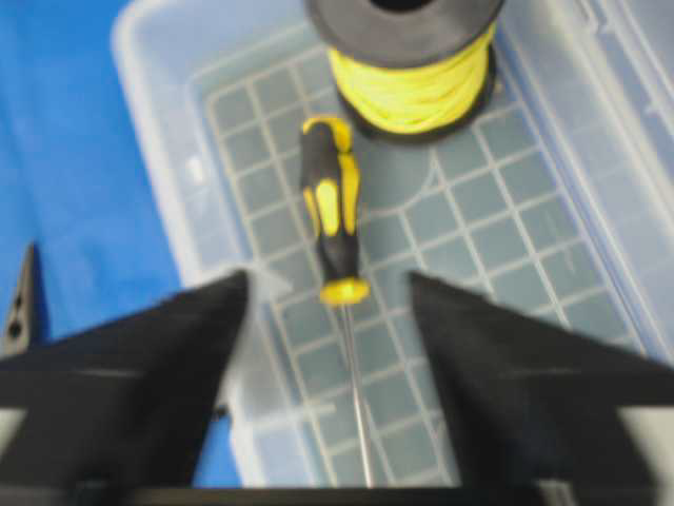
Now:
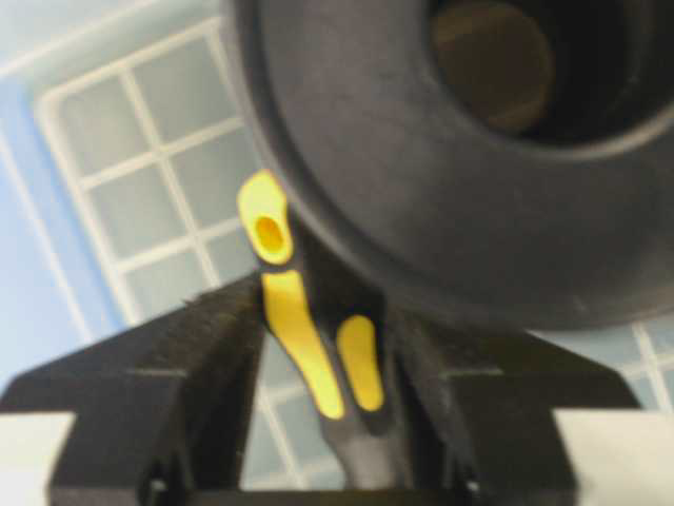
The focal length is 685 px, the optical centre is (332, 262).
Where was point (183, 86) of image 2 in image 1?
[280, 100]
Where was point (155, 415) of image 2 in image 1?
on the gripper
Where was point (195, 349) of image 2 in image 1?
on the gripper
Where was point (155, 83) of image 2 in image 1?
[267, 100]
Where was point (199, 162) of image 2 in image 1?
[285, 134]
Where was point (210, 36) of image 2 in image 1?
[295, 77]
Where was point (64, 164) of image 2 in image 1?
[218, 141]
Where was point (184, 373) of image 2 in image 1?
on the gripper
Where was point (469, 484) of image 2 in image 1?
on the gripper
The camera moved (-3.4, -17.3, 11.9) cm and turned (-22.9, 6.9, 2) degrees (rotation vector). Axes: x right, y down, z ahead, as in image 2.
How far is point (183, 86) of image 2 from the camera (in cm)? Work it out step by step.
In image 1: (280, 100)
Lens distortion: small
Without the rotation = (280, 100) rotated by (22.9, -6.9, -2) degrees = (162, -243)
Parallax in y = -243 - 86 = -329 px
Pixels from centre = -243 - 262 = -505 px
Depth = (focal length * move down - pixels from centre * move ahead) / parallax = (685 * (-17.3) - (-505) * 11.9) / (-329) = (-11850.5 - (-6009.5)) / (-329) = -5841 / (-329) = 17.8 cm
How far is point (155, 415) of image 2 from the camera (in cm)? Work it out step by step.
In image 1: it moves with the camera, so can't triangulate
Depth ~ 8.1 cm
